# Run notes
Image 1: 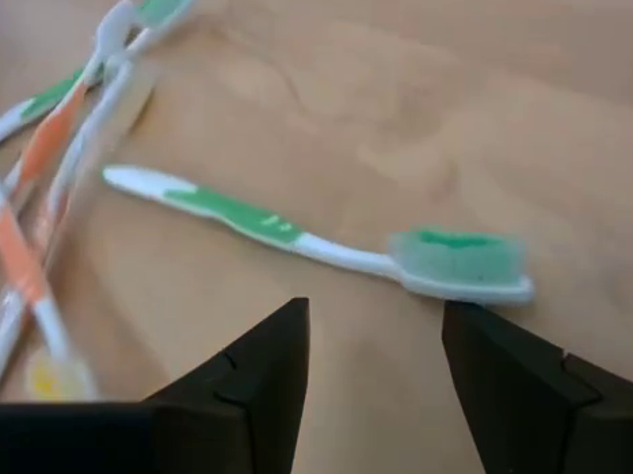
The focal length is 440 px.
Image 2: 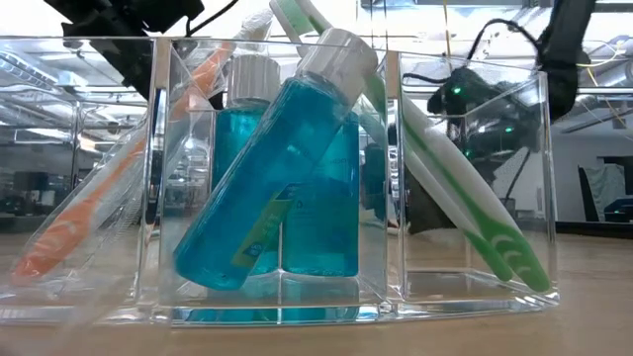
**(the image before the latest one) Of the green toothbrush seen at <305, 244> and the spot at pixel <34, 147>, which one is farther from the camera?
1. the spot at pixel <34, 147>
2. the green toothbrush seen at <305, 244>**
1. the spot at pixel <34, 147>

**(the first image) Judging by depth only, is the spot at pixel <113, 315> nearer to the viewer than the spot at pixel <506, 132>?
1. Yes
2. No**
2. No

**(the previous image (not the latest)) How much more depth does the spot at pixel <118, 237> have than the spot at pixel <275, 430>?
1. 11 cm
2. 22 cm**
1. 11 cm

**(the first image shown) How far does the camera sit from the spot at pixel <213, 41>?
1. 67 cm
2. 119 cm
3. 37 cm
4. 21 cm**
4. 21 cm

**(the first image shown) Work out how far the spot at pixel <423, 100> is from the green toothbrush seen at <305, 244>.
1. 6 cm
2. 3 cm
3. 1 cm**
1. 6 cm

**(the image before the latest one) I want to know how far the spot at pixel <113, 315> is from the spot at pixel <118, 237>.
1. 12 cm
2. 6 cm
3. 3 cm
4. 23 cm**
3. 3 cm

